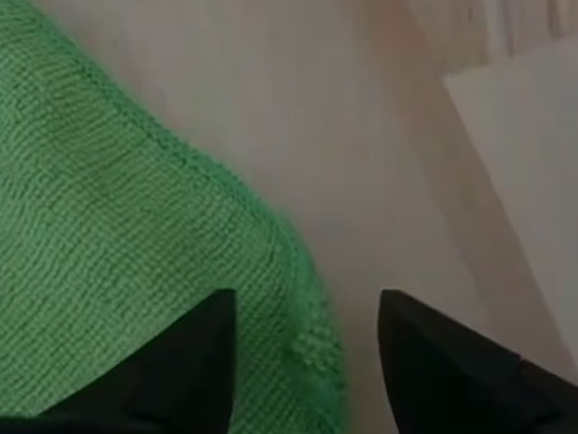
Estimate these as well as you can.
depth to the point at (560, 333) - 11.7 cm
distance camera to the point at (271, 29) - 13.6 cm
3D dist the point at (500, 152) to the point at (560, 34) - 3.6 cm
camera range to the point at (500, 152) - 12.8 cm
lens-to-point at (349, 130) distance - 12.9 cm
